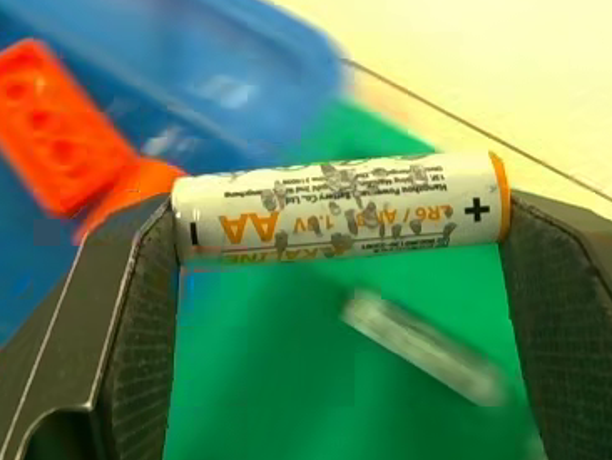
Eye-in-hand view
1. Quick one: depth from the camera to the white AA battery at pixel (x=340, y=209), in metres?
0.094
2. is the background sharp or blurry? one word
Blurry
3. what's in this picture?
A gripper's dark jaws hold a worn AA battery by its ends above a green surface, with blurred blue and orange-red plastic things behind it.
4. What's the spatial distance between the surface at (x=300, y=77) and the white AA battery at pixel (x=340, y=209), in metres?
0.123
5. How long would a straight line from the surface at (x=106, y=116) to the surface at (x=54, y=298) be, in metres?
0.149
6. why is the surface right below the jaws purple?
It's not purple, it's green.
